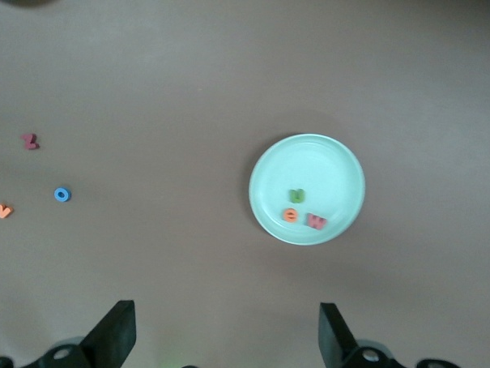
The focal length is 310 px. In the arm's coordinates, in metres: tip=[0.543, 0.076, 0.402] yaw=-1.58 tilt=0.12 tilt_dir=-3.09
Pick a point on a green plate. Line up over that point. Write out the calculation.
Green plate: pixel (313, 162)
Where the gripper would land: (240, 176)
Error right in the picture ≈ 0.128 m
Error up in the picture ≈ 0.025 m
Picture right, in the arm's axes = (cos(yaw), sin(yaw)) = (cos(-1.58), sin(-1.58)) = (-0.009, -1.000)
Picture up, in the arm's axes = (-sin(yaw), cos(yaw)) = (1.000, -0.009)
Move = error right × picture right + error up × picture up = 0.128 × (-0.009, -1.000) + 0.025 × (1.000, -0.009) = (0.024, -0.128) m
Goal = tip + move = (0.543, 0.076) + (0.024, -0.128) = (0.567, -0.052) m
Length of the move = √(0.024² + (-0.128)²) = 0.130 m
Lined up before the move (within 0.02 m)? 0.130 ≥ 0.02, so no
